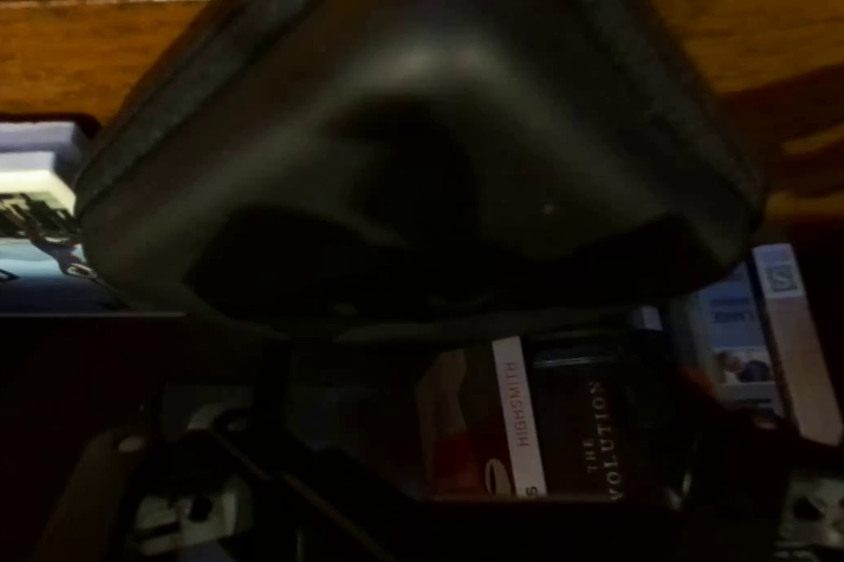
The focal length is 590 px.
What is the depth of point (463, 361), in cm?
25.8
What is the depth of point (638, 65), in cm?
8.8
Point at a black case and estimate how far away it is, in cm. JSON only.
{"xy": [391, 168], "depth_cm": 9.0}
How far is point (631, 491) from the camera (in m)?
0.208
